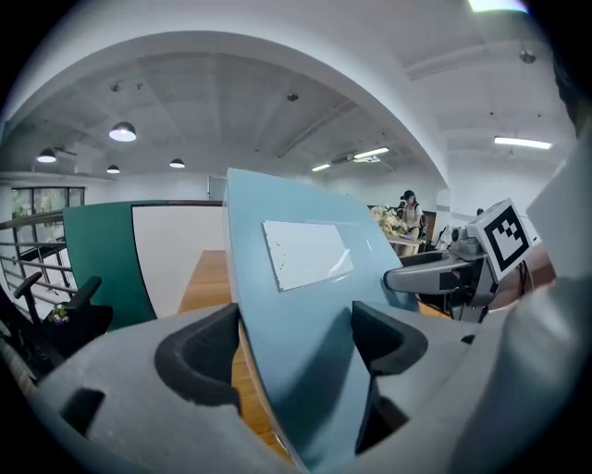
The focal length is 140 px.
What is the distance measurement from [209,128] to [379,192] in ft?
21.63

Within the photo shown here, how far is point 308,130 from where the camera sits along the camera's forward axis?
3669 mm

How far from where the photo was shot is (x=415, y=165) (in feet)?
11.51

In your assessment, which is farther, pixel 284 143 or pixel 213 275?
pixel 284 143

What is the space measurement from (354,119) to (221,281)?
168.92 inches

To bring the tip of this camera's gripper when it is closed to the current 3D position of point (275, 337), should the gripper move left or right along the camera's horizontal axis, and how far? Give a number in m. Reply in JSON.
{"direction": "left", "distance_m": 0.019}

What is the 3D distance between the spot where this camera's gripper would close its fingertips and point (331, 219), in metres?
0.07

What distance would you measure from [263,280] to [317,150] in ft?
20.02

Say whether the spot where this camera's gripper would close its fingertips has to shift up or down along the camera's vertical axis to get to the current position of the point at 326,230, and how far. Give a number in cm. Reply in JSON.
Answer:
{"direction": "up", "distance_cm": 5.7}

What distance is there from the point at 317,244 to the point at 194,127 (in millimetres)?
6053

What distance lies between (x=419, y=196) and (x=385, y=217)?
4.68 meters

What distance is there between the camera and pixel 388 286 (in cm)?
12.4

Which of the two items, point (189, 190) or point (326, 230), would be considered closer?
point (326, 230)

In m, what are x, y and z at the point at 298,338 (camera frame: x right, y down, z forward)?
(0.002, 0.060, 0.070)

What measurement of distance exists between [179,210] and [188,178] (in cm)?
634.5

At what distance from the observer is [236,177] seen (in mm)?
108

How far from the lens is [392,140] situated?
3162 mm

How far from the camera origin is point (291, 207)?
0.378ft

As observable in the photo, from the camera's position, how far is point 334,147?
4.61 meters

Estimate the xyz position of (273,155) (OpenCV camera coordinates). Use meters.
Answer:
(-1.026, -3.721, 6.033)

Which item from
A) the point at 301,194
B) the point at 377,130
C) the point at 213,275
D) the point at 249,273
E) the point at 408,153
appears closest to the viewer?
the point at 249,273

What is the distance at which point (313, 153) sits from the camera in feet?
17.73

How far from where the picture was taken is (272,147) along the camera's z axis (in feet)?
17.60

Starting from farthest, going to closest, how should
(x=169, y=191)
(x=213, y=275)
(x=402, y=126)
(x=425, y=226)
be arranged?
(x=169, y=191)
(x=425, y=226)
(x=402, y=126)
(x=213, y=275)

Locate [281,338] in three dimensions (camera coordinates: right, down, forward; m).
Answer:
(-0.007, 0.057, 0.066)

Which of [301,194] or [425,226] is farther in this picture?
[425,226]

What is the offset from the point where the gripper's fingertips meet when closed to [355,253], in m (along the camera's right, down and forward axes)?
(0.049, -0.036, 0.015)
